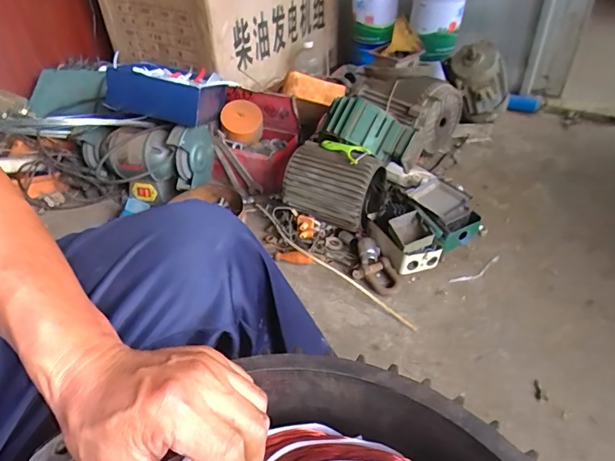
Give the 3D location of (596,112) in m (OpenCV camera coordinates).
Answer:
(0.921, -0.376, 1.380)

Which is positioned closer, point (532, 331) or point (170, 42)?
point (532, 331)

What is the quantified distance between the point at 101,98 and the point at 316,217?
2.460 ft

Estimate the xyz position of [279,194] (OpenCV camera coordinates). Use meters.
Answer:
(-0.075, -0.098, 1.167)

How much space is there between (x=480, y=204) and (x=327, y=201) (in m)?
0.412

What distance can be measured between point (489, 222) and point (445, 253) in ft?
0.568

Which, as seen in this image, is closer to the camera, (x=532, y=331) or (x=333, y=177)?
(x=532, y=331)

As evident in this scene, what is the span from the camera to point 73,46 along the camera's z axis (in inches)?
57.40

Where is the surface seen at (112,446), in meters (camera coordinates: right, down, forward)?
(-0.103, 0.114, 0.229)

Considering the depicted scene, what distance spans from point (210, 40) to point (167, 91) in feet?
0.945

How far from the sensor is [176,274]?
34.8 cm

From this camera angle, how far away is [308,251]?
3.386 ft

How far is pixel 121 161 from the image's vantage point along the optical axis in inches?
44.45

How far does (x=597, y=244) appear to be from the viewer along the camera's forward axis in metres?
0.980

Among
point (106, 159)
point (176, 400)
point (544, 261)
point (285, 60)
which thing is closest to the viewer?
point (176, 400)

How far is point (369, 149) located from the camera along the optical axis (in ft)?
3.346

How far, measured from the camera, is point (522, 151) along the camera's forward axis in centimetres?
127.2

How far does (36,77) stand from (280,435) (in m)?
1.552

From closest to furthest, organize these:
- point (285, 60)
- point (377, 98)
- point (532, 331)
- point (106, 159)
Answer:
point (532, 331), point (106, 159), point (377, 98), point (285, 60)

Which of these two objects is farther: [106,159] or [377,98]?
[377,98]

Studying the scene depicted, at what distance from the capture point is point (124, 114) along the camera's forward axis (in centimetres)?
112.8

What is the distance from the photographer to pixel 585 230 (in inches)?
40.02

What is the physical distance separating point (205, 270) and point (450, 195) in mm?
780
